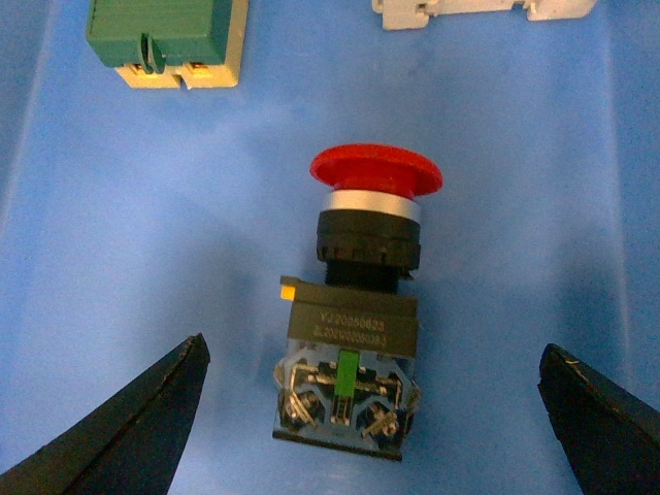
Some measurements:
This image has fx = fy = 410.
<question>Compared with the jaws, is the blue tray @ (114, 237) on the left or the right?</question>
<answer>left</answer>
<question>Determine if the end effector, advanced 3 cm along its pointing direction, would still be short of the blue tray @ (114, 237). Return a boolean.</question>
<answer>true</answer>
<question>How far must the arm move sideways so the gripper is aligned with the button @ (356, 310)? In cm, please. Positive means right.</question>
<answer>-0.2</answer>
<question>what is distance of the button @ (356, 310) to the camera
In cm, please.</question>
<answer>10.3</answer>
